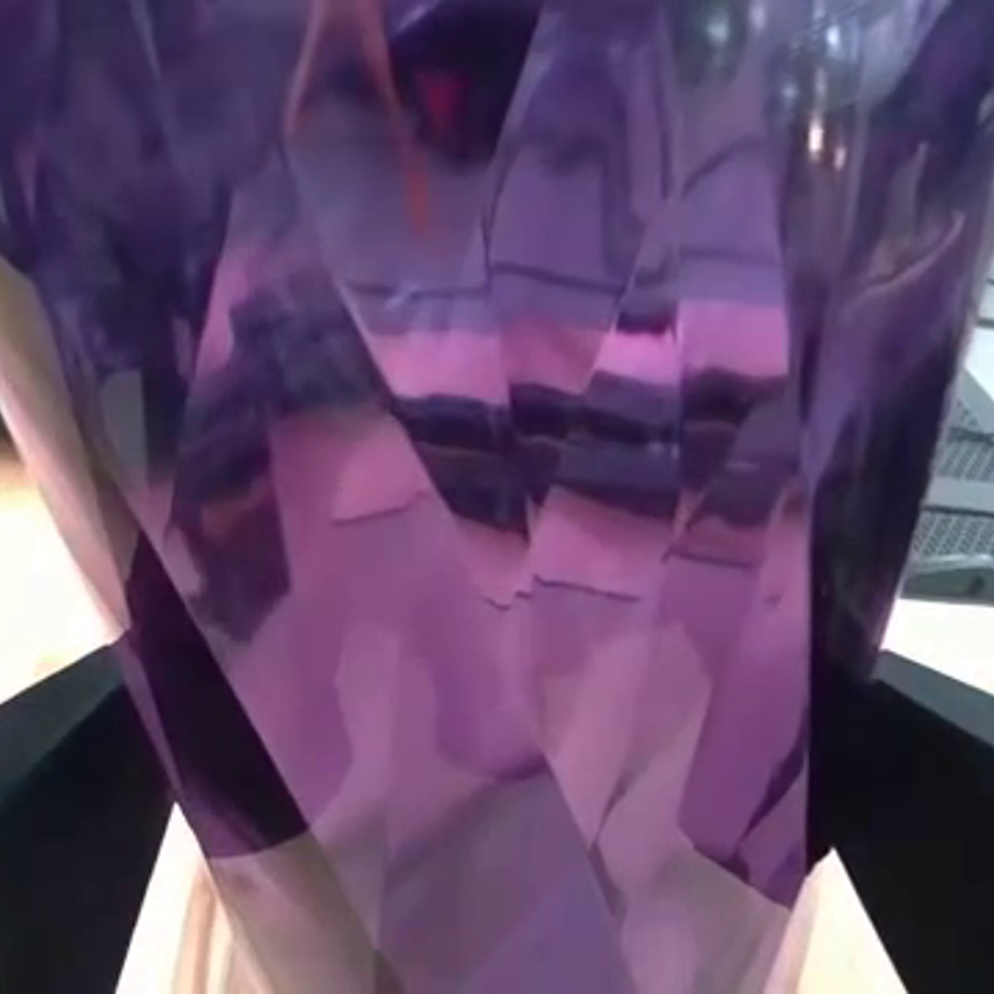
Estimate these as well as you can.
### What's the lateral misalignment of the translucent purple tumbler relative to the jaws? Use a full sentence.
The arm's lateral step to align the jaws with the translucent purple tumbler is 0.8 centimeters to the left.

### To line the tool tip up with the translucent purple tumbler, do you move up or down in the image? Use a full sentence.
As shown by the wrist cam, the gripper reaches the translucent purple tumbler in aim by moving up.

